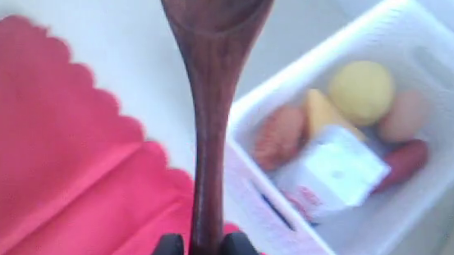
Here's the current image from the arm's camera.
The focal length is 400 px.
Along its longest axis, the egg at pixel (406,117) measures 5.4 centimeters.
To grasp the egg at pixel (406,117), the gripper must open about 3.3 centimeters.
